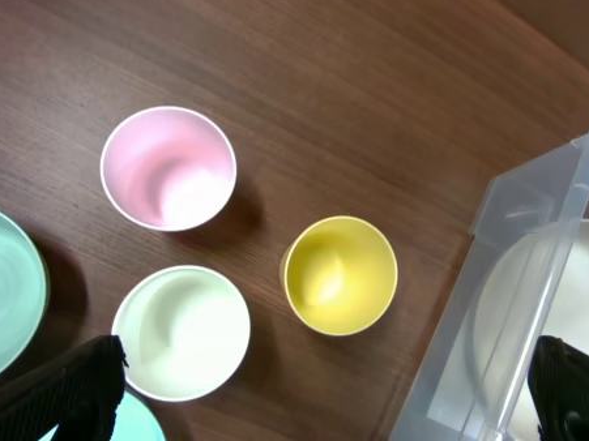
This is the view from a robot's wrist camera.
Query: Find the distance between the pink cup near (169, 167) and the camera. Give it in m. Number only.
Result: 0.330
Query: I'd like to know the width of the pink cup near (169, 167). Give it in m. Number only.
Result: 0.078
